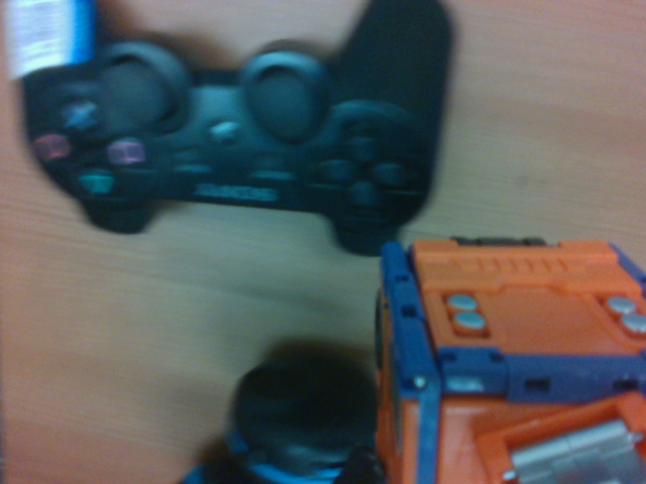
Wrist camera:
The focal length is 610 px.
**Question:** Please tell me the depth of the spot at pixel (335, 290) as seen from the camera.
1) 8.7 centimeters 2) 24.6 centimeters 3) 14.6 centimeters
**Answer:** 2

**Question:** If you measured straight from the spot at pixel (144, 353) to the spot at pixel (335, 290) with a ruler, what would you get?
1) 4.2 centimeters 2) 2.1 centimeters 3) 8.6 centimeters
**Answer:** 3

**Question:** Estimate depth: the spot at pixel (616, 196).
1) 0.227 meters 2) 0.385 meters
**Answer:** 1

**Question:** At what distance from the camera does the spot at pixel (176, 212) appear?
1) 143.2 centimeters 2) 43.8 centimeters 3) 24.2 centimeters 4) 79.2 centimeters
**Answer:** 3

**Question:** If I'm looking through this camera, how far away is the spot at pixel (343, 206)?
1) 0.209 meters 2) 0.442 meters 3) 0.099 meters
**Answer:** 1

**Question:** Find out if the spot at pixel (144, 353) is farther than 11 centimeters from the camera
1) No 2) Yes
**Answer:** 2

